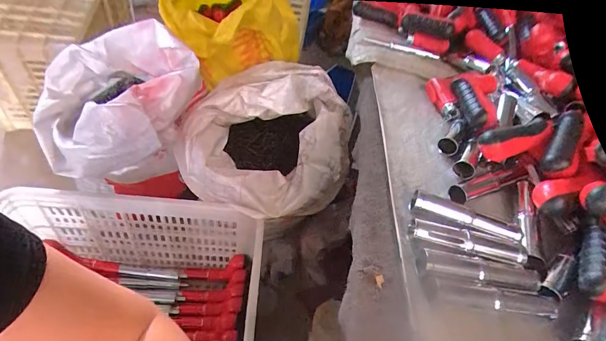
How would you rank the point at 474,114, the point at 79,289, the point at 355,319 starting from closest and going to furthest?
the point at 79,289 < the point at 355,319 < the point at 474,114

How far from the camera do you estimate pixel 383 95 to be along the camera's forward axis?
598 mm

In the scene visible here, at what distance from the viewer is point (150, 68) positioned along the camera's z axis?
793 mm

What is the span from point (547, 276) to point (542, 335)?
0.062 m

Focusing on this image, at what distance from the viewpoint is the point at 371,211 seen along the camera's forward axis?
416 mm

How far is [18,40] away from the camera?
3.475 ft

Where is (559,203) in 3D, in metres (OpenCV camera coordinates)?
(0.299, 0.038, 0.401)

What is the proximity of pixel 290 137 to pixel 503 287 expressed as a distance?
697 millimetres

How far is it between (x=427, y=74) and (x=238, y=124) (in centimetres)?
46.5

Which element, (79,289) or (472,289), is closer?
(79,289)

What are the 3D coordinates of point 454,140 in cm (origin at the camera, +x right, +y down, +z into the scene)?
(22.5, -4.4, 50.9)

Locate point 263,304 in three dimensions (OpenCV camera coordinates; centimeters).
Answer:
(-10.0, 33.9, 86.7)

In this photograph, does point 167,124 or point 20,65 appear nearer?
point 167,124

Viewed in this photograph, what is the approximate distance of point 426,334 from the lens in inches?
12.72

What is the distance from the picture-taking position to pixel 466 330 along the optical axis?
333 mm

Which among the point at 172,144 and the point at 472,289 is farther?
the point at 172,144

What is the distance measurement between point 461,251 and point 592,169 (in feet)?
0.730

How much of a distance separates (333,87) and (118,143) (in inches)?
17.71

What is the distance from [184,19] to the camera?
71.3 centimetres

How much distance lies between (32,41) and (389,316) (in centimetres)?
129.1

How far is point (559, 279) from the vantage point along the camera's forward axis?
36.7 centimetres

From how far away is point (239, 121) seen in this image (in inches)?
34.17

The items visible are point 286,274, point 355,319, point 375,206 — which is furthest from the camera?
point 286,274
